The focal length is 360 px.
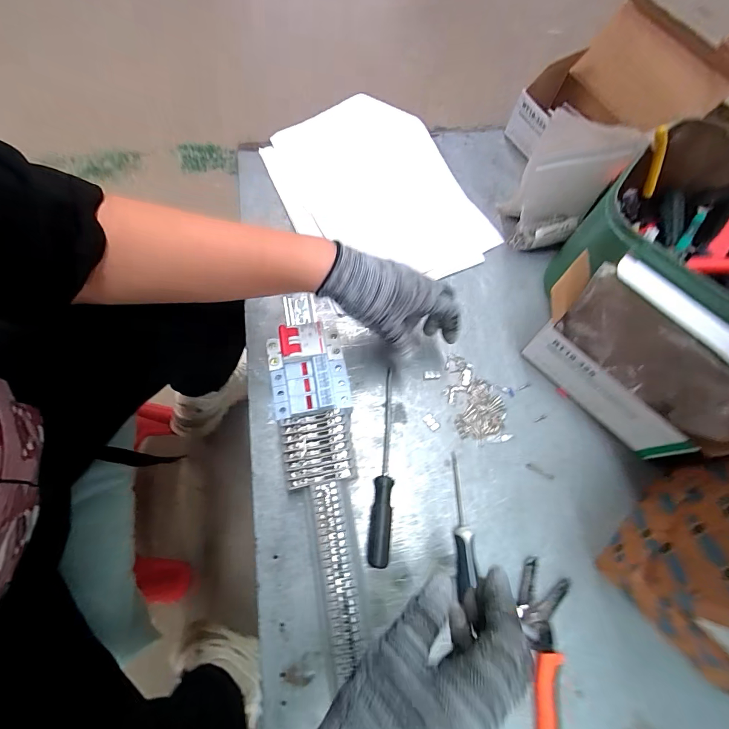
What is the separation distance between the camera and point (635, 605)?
0.348m

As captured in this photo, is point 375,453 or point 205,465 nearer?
point 375,453

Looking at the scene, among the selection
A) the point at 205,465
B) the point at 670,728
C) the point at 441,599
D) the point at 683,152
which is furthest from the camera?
the point at 205,465

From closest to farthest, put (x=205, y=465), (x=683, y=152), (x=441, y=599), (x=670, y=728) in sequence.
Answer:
(x=441, y=599) → (x=670, y=728) → (x=683, y=152) → (x=205, y=465)

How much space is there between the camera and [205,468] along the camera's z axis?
78.0 cm

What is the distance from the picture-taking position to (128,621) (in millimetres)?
447

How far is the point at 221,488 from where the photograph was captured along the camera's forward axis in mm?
742

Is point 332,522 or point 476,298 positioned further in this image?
point 476,298

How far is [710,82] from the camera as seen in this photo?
16.85 inches

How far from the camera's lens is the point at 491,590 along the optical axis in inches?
9.35

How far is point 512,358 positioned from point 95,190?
0.438 meters

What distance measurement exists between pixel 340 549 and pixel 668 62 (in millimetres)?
678

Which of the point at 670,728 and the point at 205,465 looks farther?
the point at 205,465

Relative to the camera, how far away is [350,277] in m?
0.305

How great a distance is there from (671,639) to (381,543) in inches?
11.05

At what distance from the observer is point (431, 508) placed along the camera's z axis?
0.374m

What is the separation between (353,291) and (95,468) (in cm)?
40.6

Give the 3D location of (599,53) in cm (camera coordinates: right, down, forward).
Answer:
(31.5, -41.7, 48.3)

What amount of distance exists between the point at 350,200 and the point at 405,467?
42.0 centimetres

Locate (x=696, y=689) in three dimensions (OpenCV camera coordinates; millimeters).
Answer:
(298, 292, 323)

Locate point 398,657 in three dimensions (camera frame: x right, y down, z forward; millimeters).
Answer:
(19, 167, 206)

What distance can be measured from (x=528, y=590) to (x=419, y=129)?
58.0cm

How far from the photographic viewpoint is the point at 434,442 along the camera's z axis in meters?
0.397
